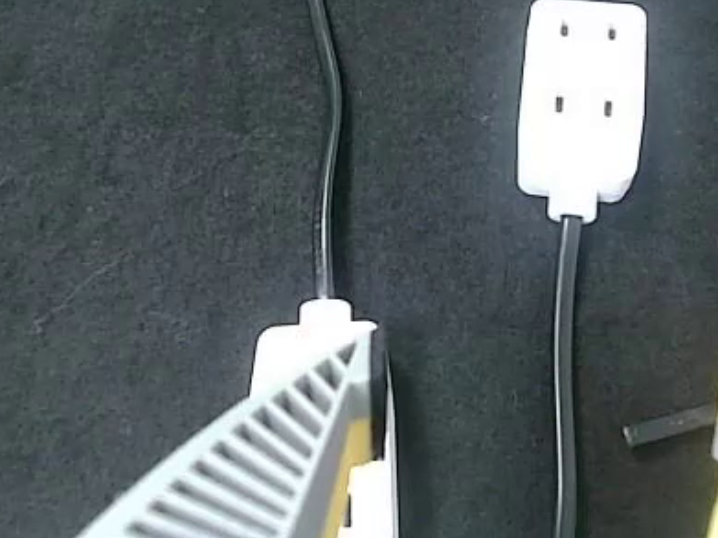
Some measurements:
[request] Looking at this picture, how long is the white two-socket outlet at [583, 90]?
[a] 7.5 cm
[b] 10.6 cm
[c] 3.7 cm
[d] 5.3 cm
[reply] [d] 5.3 cm
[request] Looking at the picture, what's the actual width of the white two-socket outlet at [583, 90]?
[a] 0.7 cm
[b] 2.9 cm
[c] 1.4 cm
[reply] [b] 2.9 cm
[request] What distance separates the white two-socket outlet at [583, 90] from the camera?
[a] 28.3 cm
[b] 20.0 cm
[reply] [b] 20.0 cm
